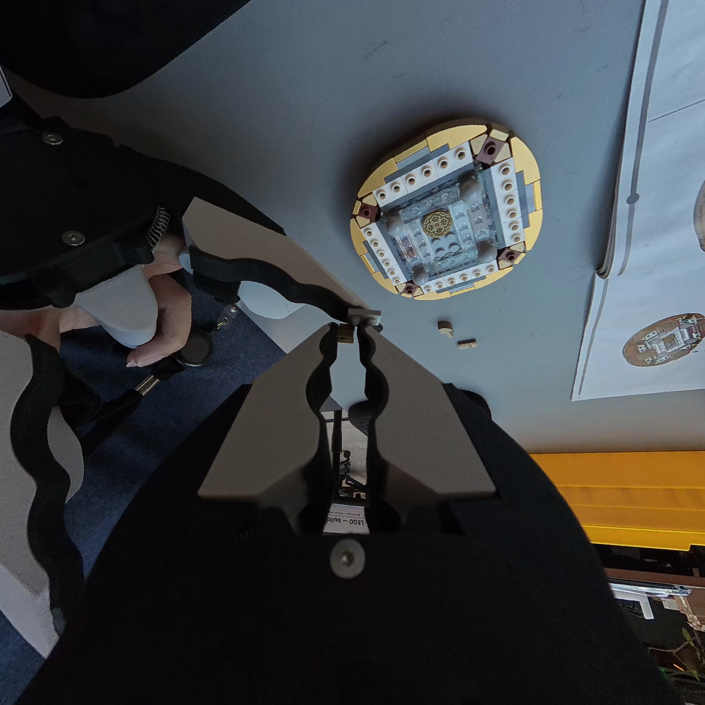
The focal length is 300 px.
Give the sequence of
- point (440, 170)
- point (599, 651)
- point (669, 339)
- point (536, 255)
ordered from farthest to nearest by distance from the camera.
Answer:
point (669, 339)
point (536, 255)
point (440, 170)
point (599, 651)

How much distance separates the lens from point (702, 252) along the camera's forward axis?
0.534 ft

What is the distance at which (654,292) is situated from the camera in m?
0.20

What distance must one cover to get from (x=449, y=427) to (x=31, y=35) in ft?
0.70

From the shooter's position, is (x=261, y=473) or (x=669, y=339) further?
(x=669, y=339)

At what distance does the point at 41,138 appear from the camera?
0.344 feet

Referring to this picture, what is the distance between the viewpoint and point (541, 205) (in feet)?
0.49

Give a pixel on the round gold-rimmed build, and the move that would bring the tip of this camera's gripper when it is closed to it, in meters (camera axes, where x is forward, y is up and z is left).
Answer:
(446, 206), offset (0.002, 0.064, -0.051)

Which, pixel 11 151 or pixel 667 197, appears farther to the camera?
pixel 667 197

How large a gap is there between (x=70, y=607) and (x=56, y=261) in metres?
0.10

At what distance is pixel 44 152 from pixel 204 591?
14.9 centimetres

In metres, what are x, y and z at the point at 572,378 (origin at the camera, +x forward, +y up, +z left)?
(0.303, -0.026, -0.226)

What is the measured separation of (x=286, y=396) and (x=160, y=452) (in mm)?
195

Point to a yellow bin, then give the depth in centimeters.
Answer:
[618, 496], 41.2 centimeters

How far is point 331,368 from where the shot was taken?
33.8 cm

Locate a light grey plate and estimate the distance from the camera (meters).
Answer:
[365, 316], 0.143 meters

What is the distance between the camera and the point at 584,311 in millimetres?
229

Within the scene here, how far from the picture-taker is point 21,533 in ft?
0.25

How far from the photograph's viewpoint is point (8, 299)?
9.8 cm

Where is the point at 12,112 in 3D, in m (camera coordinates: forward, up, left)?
(0.101, 0.082, 0.117)

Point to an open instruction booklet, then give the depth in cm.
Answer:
(656, 228), 15.6 cm

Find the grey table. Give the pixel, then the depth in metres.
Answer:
[305, 114], 0.145 metres
